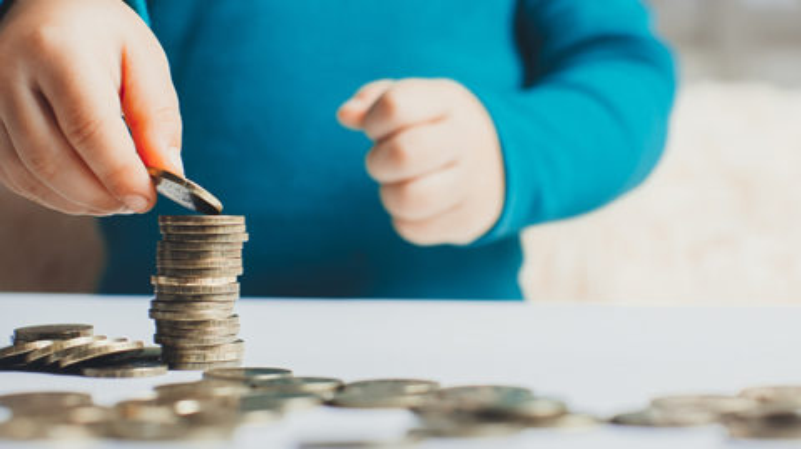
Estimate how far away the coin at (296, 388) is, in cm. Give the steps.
Edge pixels: (253, 383), (338, 389)
Actual size ≈ 2.3 cm
Size in pixels = sqrt((338 - 253)^2 + (389 - 383)^2) = 85 px
Focal length ≈ 1860 px
Depth = focal length * actual size / size in pixels = 1860 * 2.3 / 85 = 50.3 cm
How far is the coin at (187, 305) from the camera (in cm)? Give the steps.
Edge pixels: (151, 305), (234, 305)
Actual size ≈ 2.4 cm
Size in pixels = 234 - 151 = 83 px
Depth = focal length * actual size / size in pixels = 1860 * 2.4 / 83 = 53.8 cm
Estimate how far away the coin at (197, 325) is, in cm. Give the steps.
Edge pixels: (155, 328), (239, 324)
Actual size ≈ 2.5 cm
Size in pixels = sqrt((239 - 155)^2 + (328 - 324)^2) = 84 px
Depth = focal length * actual size / size in pixels = 1860 * 2.5 / 84 = 55.4 cm
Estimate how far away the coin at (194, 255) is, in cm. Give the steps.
Edge pixels: (156, 255), (241, 255)
Actual size ≈ 2.5 cm
Size in pixels = 241 - 156 = 85 px
Depth = focal length * actual size / size in pixels = 1860 * 2.5 / 85 = 54.7 cm
